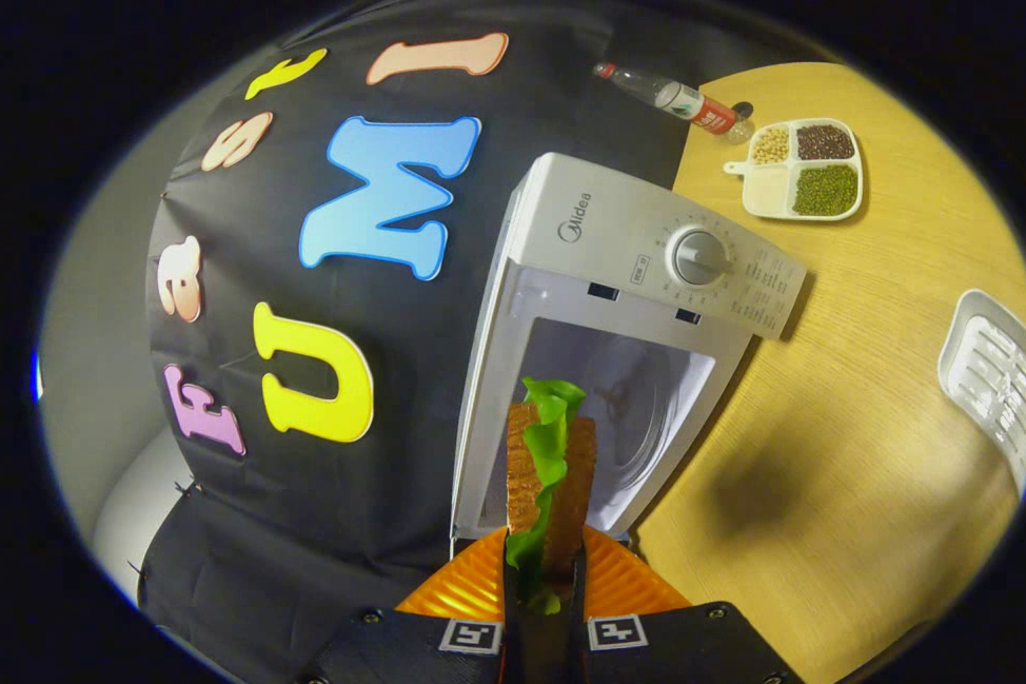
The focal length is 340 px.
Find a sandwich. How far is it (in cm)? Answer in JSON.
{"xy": [551, 435], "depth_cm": 11.2}
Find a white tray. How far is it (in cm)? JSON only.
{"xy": [771, 177], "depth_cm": 21.7}
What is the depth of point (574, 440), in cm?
11.5
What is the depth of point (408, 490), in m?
0.703
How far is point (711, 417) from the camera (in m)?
0.345
